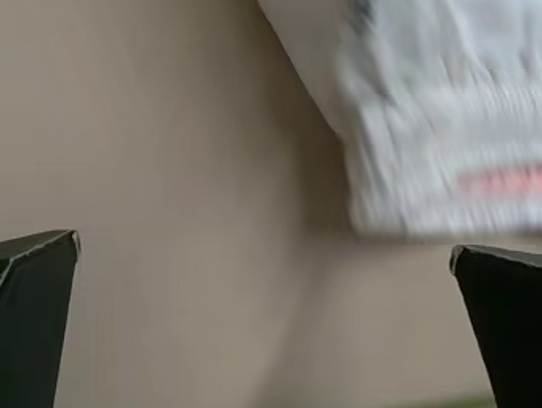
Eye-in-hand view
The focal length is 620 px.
1. Along the viewing direction, how far away is the spot at (13, 173), in centimeters?
11.8 cm
2. I want to know how far the spot at (213, 71) is from the camera. In centimeters, please.
14.6 cm
3. The spot at (461, 228): how much farther than the spot at (83, 51), in centimeters?
3.4 cm
4. Estimate the camera's range to the spot at (350, 369). In centimeters, please.
15.3 cm
5. Is the spot at (298, 380) out past 11 cm from the camera? (Y/N)
Y
6. Depth of the spot at (65, 115) from the viewer, in centimeters?
12.6 cm
